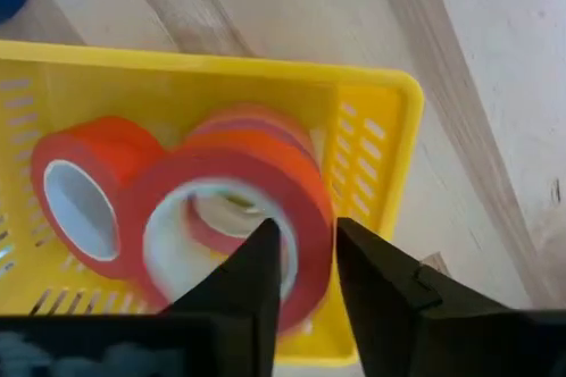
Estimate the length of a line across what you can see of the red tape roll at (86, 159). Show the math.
Real size ≈ 5.6 cm
Edges: (70, 250), (109, 117)
Apparent size = √((109 - 70)² + (250 - 117)²) = 139 px
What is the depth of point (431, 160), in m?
0.169
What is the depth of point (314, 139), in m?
0.163
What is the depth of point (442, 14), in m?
0.145
